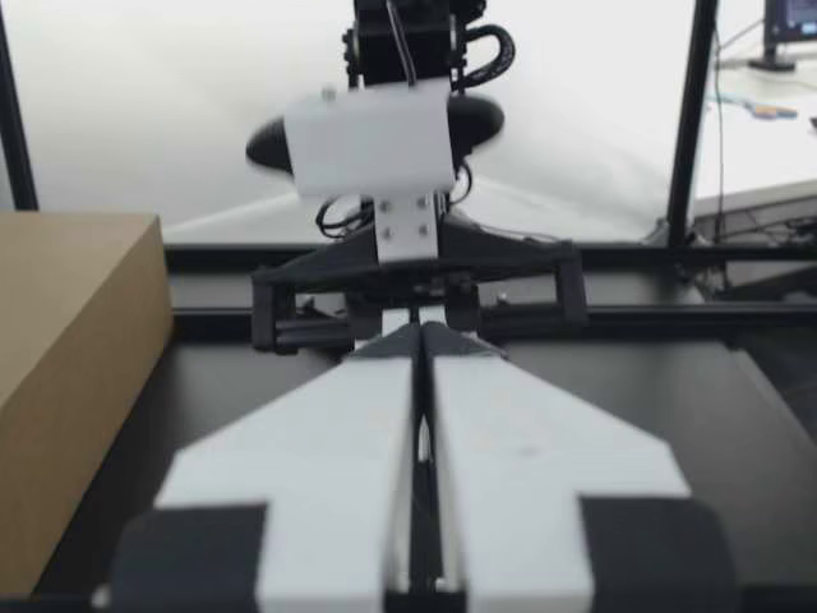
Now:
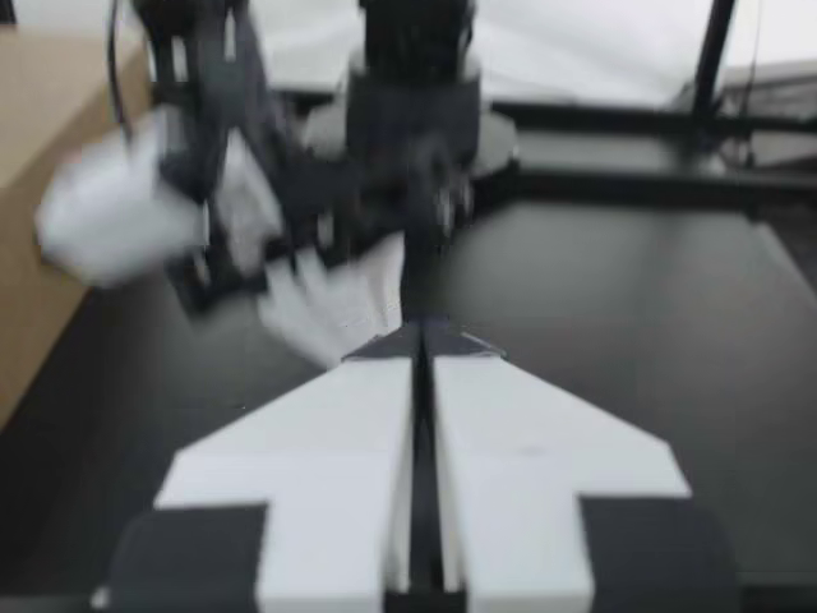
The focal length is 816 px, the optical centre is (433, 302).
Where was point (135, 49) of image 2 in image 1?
[153, 225]
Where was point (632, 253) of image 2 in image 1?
[621, 385]
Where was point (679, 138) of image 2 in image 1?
[658, 272]
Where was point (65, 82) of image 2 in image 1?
[91, 261]
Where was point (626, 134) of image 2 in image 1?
[607, 271]
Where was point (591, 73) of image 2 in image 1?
[571, 215]
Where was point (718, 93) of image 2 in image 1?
[689, 228]
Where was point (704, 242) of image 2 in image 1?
[687, 370]
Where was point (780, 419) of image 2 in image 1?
[772, 539]
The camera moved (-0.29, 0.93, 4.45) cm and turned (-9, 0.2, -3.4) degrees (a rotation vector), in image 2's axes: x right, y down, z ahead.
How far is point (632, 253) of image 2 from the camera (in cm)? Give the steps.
Match in image 1: (621, 385)
Lens distortion: small
Corrected for the turn = (621, 385) rotated by (9, -0.2, 3.4) degrees = (616, 267)
Parallax in x = 616 − 632 = -16 px
Pixels from centre = 616 − 433 = 183 px
Depth = (focal length × move right − pixels from centre × move ahead) ÷ parallax = (816 × (-0.29) − 183 × 4.45) ÷ (-16) = (-236.64 − 814.35) ÷ (-16) = -1050.99 ÷ (-16) = 65.7 cm
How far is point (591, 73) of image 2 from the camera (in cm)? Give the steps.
Match in image 1: (571, 215)
Lens distortion: small
Corrected for the turn = (571, 215) rotated by (9, -0.2, 3.4) degrees = (581, 91)
Parallax in y = 91 − 73 = 18 px
Pixels from centre = 91 − 302 = -211 px
Depth = (focal length × move down − pixels from centre × move ahead) ÷ parallax = (816 × 0.93 − (-211) × 4.45) ÷ 18 = (758.88 − (-938.95)) ÷ 18 = 1697.83 ÷ 18 = 94.3 cm
